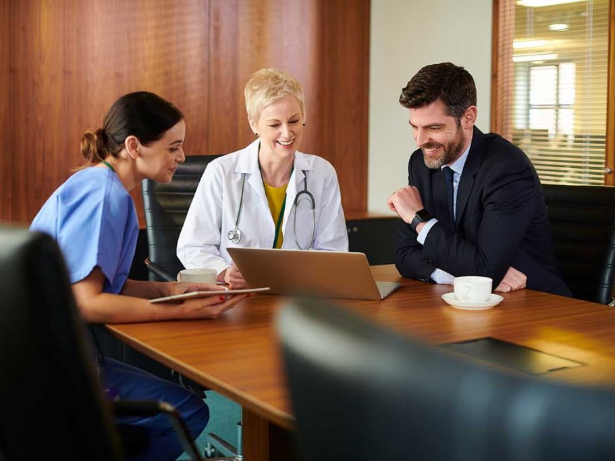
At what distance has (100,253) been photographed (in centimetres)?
184

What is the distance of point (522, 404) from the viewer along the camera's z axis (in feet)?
1.61

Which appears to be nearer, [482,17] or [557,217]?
[557,217]

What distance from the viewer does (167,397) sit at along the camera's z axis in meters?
1.99

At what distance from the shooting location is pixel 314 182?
2978 millimetres

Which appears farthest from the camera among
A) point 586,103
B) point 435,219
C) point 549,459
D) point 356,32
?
point 356,32

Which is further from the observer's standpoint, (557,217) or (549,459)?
(557,217)

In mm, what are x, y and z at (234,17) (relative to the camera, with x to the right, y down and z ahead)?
(-448, -1306, 4891)

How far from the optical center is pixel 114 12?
445 cm

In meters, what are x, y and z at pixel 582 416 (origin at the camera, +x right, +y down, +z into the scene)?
(0.16, 0.11, 0.47)

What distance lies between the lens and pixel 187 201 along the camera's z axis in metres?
3.22

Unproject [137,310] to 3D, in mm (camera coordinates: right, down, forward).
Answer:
(-398, 186, 1867)

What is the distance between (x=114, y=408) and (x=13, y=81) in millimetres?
3165

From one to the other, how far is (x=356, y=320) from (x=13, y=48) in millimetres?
4032

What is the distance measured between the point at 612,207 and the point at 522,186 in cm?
45

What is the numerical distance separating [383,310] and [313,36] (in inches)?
139

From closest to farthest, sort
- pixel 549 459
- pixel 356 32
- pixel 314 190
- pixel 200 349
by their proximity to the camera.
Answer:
1. pixel 549 459
2. pixel 200 349
3. pixel 314 190
4. pixel 356 32

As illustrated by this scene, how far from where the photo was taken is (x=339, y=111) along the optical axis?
17.7 feet

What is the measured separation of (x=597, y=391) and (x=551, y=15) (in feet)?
14.1

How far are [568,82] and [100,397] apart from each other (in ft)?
12.4

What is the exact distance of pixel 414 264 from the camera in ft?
8.04

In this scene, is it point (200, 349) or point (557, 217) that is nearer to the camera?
point (200, 349)

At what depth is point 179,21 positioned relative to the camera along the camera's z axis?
4.67 metres
